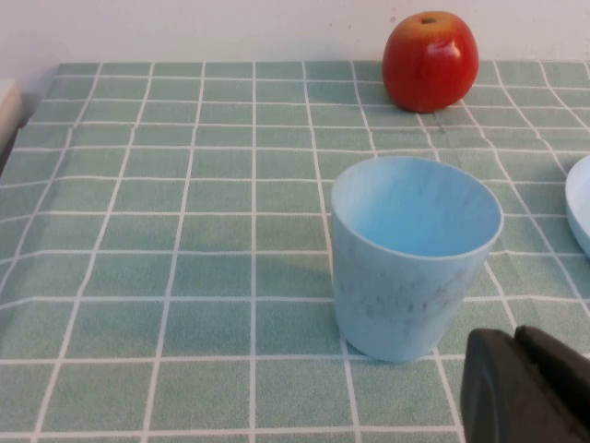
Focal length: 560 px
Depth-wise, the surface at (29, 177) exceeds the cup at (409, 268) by 0.175 m.
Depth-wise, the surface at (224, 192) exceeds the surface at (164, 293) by 0.083 m.
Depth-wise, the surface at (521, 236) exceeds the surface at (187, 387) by 0.103 m.
